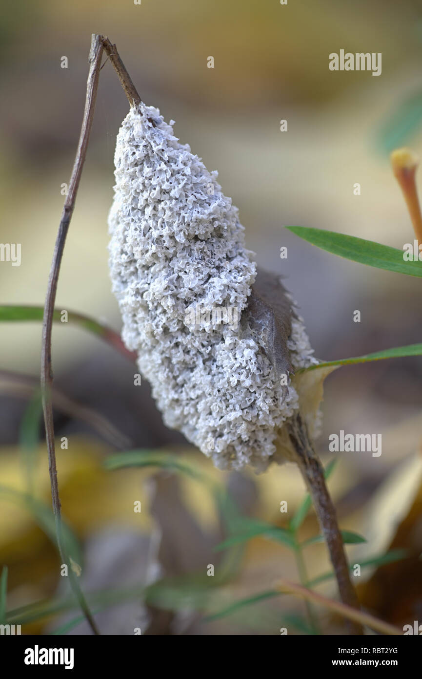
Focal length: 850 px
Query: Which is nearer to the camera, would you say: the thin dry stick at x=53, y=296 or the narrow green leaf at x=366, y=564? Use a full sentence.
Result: Between the thin dry stick at x=53, y=296 and the narrow green leaf at x=366, y=564, the lens is nearest to the thin dry stick.
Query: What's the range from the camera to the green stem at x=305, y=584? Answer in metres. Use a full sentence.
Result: In this image, the depth of the green stem at x=305, y=584 is roughly 0.166 m.
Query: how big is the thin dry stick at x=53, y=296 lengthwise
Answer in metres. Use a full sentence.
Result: The estimate for the length of the thin dry stick at x=53, y=296 is 0.084 m.
